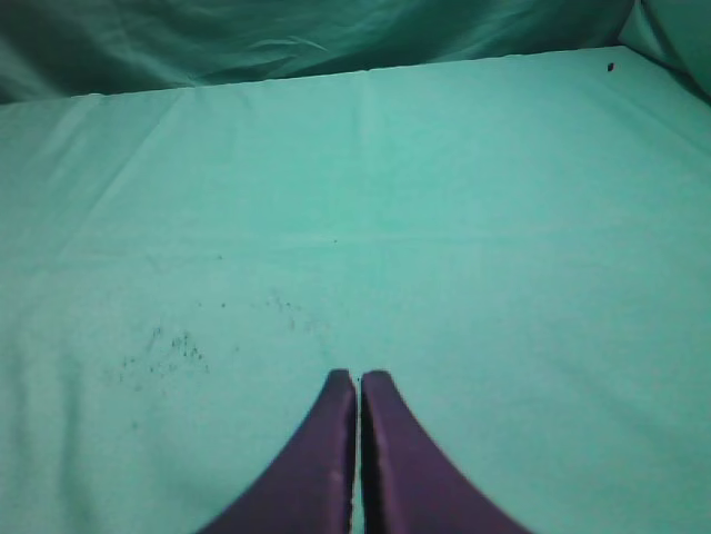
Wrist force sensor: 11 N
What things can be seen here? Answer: A green cloth-covered surface with small dark marks on it, and two dark gripper fingers at the bottom edge.
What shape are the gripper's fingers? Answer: Tapered, with narrow tips
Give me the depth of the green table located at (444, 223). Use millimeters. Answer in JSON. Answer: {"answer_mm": 380}
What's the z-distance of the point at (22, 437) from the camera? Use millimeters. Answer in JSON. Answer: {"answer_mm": 285}
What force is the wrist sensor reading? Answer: The wrist force sensor reads 11 N.
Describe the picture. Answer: A gripper's two dark fingers point out over a flat surface covered in green cloth, with creases and some small dark specks on it.
